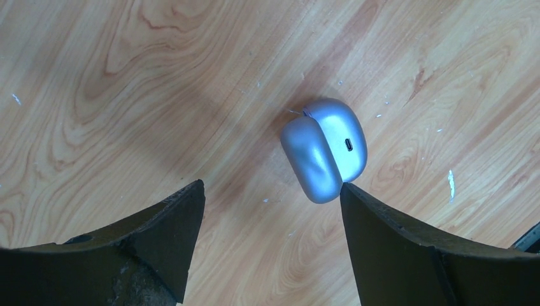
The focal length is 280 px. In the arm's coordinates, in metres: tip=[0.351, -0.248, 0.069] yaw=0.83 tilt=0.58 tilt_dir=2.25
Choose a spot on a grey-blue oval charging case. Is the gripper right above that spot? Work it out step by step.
Grey-blue oval charging case: pixel (323, 139)
Where the gripper would land: (264, 155)
Gap right in the picture ~ 0.032 m
Gap up in the picture ~ 0.021 m
Picture right, in the arm's axes = (cos(yaw), sin(yaw)) = (cos(0.83), sin(0.83)) = (0.675, 0.738)
Picture up, in the arm's axes = (-sin(yaw), cos(yaw)) = (-0.738, 0.675)
Move = gap right * picture right + gap up * picture up = 0.032 * (0.675, 0.738) + 0.021 * (-0.738, 0.675) = (0.006, 0.038) m
New position = tip + move = (0.351, -0.248) + (0.006, 0.038) = (0.357, -0.210) m
Distance to move = sqrt(0.006**2 + 0.038**2) = 0.038 m
Lined up (within 0.02 m)? 0.038 >= 0.02, so no
